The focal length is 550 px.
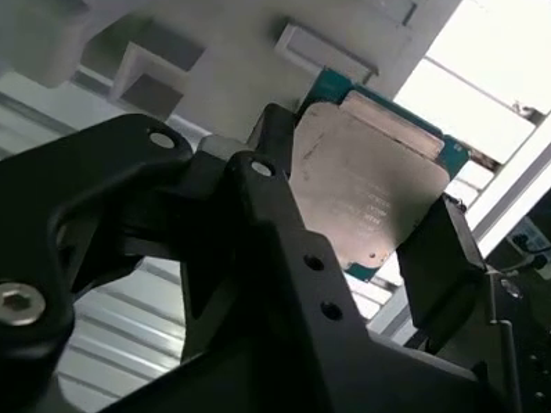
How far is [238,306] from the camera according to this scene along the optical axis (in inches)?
3.62

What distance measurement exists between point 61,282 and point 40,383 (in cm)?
1.2

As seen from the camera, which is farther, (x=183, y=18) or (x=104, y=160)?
(x=183, y=18)

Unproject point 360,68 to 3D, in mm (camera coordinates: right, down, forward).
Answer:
(47, -77, 301)

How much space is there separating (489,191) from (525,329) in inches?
10.50

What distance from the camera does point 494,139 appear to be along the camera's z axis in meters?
0.33

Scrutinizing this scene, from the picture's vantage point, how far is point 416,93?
0.32 m

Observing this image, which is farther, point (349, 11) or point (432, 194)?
point (349, 11)

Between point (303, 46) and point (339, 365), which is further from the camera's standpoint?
point (303, 46)

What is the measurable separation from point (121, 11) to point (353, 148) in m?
0.16

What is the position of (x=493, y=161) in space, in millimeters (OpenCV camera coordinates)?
(140, -29, 342)

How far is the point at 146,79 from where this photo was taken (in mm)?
324

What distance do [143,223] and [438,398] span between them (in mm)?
61

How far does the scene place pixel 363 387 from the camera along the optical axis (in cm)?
6.9

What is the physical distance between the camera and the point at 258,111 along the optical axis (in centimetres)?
33.3

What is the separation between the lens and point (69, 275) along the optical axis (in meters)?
0.09

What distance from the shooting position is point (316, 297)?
3.20 inches

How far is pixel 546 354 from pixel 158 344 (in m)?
0.41

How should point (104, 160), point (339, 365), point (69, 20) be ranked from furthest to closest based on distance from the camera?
point (69, 20), point (104, 160), point (339, 365)

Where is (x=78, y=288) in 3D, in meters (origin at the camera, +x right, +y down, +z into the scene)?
(-0.034, 0.014, 0.099)

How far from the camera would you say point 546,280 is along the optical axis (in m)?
1.36

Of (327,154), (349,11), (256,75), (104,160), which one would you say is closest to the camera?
(104,160)
